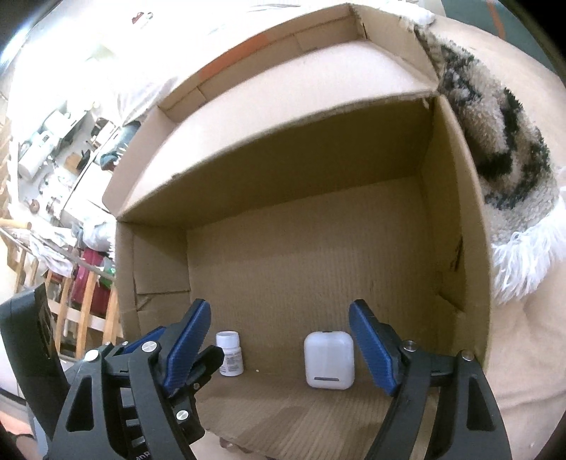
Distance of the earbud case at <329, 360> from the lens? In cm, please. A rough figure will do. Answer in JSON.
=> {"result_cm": 15}
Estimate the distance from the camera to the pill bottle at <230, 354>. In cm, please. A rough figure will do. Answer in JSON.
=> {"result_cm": 20}
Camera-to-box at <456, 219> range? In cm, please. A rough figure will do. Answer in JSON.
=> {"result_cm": 8}
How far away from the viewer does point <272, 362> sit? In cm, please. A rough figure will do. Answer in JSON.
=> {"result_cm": 20}
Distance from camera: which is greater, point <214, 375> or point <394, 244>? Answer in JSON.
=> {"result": "point <214, 375>"}
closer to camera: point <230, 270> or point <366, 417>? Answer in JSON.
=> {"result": "point <366, 417>"}
